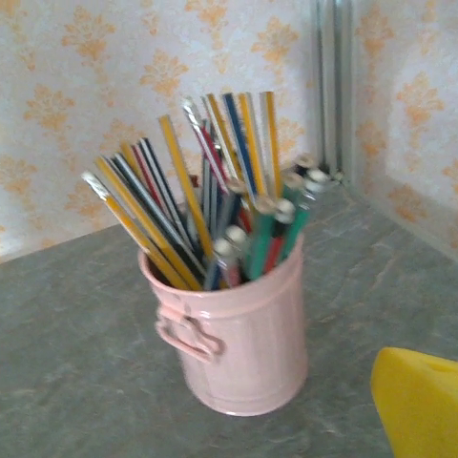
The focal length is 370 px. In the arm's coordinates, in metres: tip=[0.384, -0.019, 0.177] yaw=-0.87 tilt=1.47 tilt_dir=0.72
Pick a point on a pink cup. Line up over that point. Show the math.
Pink cup: at (239, 338)
Going straight down, the gripper lands: below the picture
Gap right in the picture: about 0.010 m
Gap up in the picture: about 0.078 m
Picture right, in the arm's axes = (cos(yaw), sin(yaw)) = (cos(-0.87), sin(-0.87)) = (0.645, -0.764)
Picture up, in the arm's axes = (-sin(yaw), cos(yaw)) = (0.764, 0.645)
Move = gap right * picture right + gap up * picture up = 0.010 * (0.645, -0.764) + 0.078 * (0.764, 0.645) = (0.066, 0.043) m
Goal = tip + move = (0.384, -0.019) + (0.066, 0.043) = (0.450, 0.024) m
Distance to move = sqrt(0.066^2 + 0.043^2) = 0.079 m
Lined up before moving (within 0.02 m)? 0.079 >= 0.02, so no
